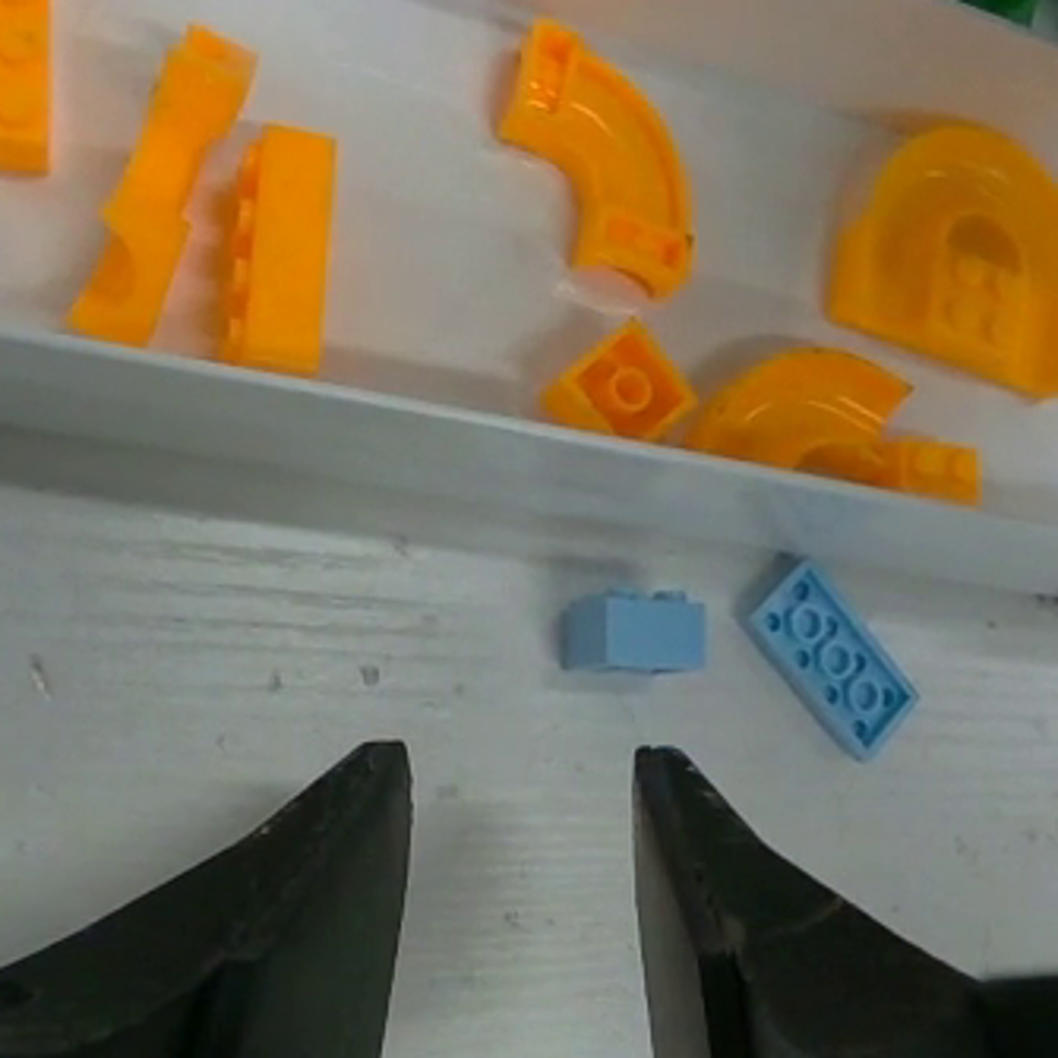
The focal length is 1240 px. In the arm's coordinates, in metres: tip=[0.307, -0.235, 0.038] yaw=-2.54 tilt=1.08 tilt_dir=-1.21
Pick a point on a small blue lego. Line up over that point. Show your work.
Small blue lego: at (617, 633)
Where the gripper would land: (455, 779)
Gap right in the picture ~ 0.019 m
Gap up in the picture ~ 0.020 m
Picture right, in the arm's axes = (cos(yaw), sin(yaw)) = (cos(-2.54), sin(-2.54)) = (-0.824, -0.566)
Picture up, in the arm's axes = (-sin(yaw), cos(yaw)) = (0.566, -0.824)
Move = gap right * picture right + gap up * picture up = 0.019 * (-0.824, -0.566) + 0.020 * (0.566, -0.824) = (-0.004, -0.027) m
New position = tip + move = (0.307, -0.235) + (-0.004, -0.027) = (0.303, -0.262) m
Length of the move = sqrt((-0.004)**2 + (-0.027)**2) = 0.027 m
Lined up to begin with (within 0.02 m)? 0.027 >= 0.02, so no
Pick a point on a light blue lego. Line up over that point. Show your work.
Light blue lego: at (806, 626)
Where the gripper would land: (455, 779)
Gap right in the picture ~ 0.059 m
Gap up in the picture ~ 0.025 m
Picture right, in the arm's axes = (cos(yaw), sin(yaw)) = (cos(-2.54), sin(-2.54)) = (-0.824, -0.566)
Picture up, in the arm's axes = (-sin(yaw), cos(yaw)) = (0.566, -0.824)
Move = gap right * picture right + gap up * picture up = 0.059 * (-0.824, -0.566) + 0.025 * (0.566, -0.824) = (-0.034, -0.054) m
New position = tip + move = (0.307, -0.235) + (-0.034, -0.054) = (0.273, -0.289) m
Length of the move = sqrt((-0.034)**2 + (-0.054)**2) = 0.064 m
Lined up to begin with (within 0.02 m)? 0.064 >= 0.02, so no
